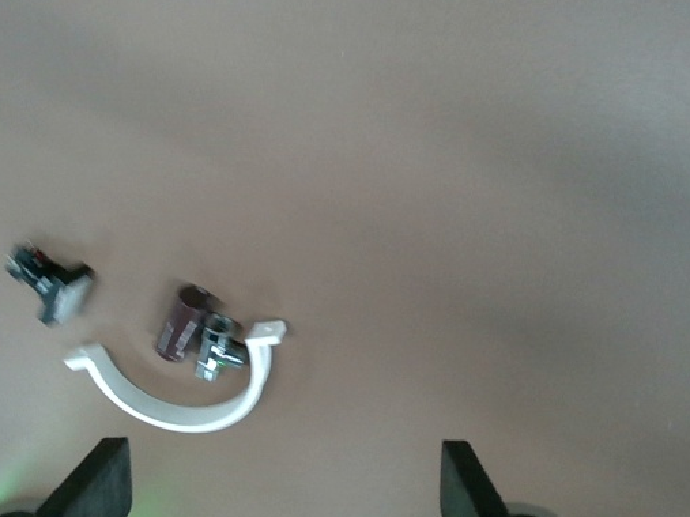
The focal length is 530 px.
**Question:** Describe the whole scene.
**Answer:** A few small parts lie on a plain, brownish-grey surface, all gathered towards the left side of the view. They include a curved white piece, a dark brown cylinder, a small metallic part and a separate black and silver part. Two dark gripper fingers show at the bottom edge, and the picture is slightly blurry.

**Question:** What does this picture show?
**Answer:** It shows a robot gripper's view of a few small parts, including a curved white piece, on a plain surface.

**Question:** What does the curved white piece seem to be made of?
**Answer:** It seems to be made of plastic.

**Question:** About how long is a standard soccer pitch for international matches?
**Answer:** It is about 100 to 110 metres long.

**Question:** Are the camera and point (102, 510) less than 80 mm apart? Answer yes or no.
**Answer:** No.

